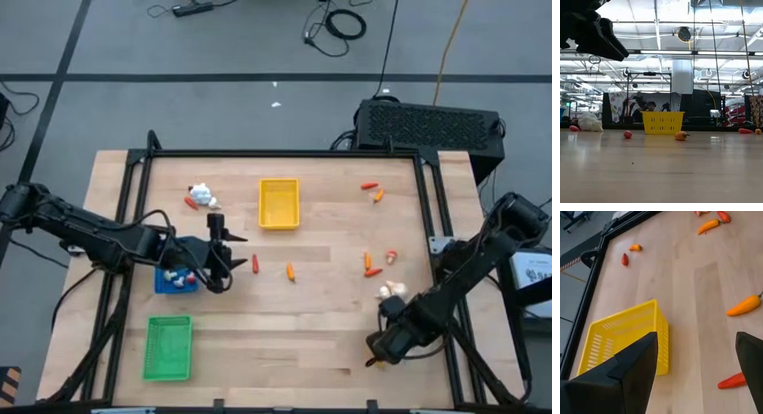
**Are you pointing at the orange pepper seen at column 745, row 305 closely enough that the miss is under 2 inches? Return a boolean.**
false

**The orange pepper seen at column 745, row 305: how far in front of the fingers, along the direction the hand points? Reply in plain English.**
About 6.3 inches, forward only.

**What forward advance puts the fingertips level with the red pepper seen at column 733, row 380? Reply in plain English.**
3.7 inches.

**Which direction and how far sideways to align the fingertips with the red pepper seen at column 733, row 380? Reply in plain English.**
Should be 2.1 inches right.

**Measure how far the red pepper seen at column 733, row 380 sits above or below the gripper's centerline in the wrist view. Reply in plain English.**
Estimate: 4.1 inches down.

